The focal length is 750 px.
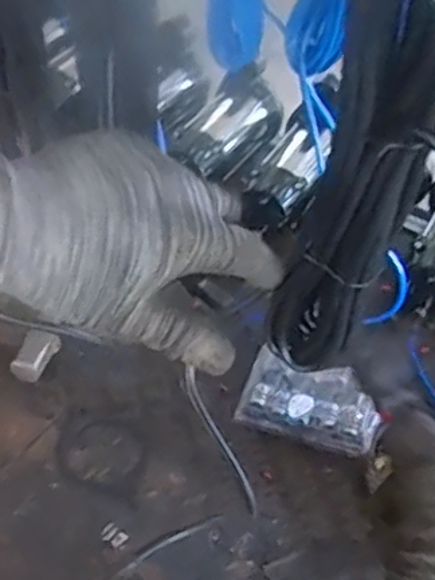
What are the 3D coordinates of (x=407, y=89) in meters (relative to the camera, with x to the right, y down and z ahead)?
(0.095, -0.099, 0.414)

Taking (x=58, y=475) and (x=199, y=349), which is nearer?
(x=199, y=349)

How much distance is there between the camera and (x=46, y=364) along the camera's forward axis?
96.4 cm

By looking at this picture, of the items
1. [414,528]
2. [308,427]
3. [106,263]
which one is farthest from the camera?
[308,427]

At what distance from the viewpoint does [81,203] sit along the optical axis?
0.36 meters

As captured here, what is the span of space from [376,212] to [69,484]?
53.1 cm

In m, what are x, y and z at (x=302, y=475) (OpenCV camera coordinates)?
(0.103, 0.226, 0.896)

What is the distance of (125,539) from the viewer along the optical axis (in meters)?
0.81

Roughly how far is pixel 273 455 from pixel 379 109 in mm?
571

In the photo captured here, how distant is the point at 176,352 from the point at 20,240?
97mm

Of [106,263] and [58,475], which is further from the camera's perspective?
[58,475]

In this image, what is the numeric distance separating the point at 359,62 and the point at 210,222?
4.74 inches

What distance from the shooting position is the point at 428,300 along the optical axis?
1.11m

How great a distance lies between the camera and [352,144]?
0.46 meters

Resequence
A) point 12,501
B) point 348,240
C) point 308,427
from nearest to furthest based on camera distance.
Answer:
point 348,240 < point 12,501 < point 308,427

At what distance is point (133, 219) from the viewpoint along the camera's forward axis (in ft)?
1.20

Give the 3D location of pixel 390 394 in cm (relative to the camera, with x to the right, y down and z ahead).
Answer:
(7.7, 4.7, 33.9)

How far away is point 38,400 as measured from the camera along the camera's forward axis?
3.063ft

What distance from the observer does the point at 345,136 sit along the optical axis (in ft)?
1.52

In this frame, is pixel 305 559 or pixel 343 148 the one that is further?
pixel 305 559

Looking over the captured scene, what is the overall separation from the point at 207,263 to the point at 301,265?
186 millimetres

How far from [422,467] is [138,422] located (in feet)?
2.14

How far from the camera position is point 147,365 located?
3.275ft
